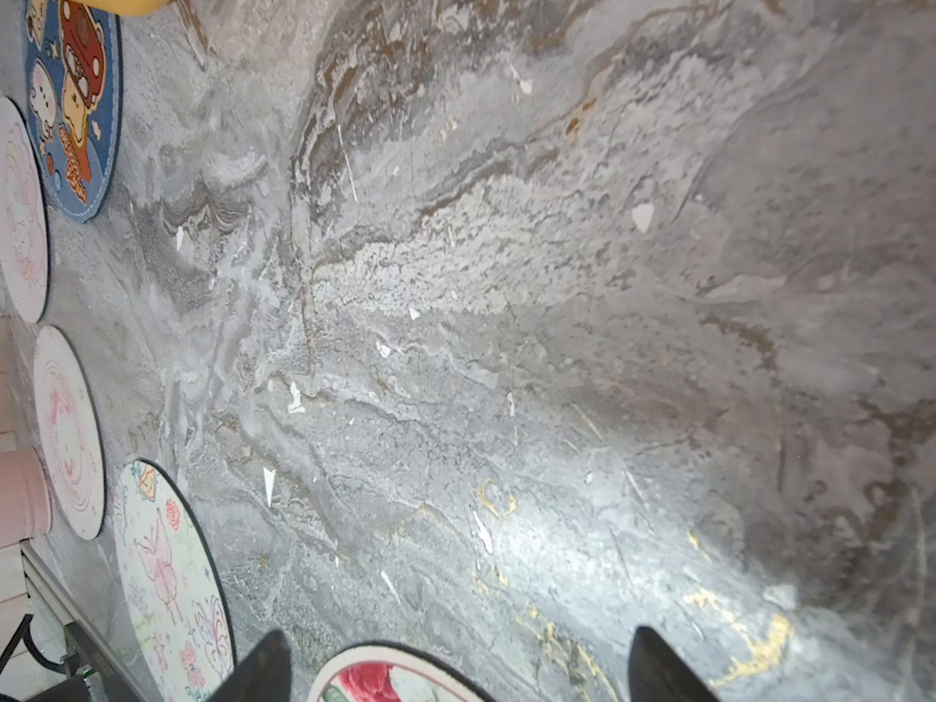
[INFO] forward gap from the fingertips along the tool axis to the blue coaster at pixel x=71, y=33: 0.307m
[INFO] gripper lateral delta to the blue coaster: left: 0.260m
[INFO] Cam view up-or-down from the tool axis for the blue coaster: up
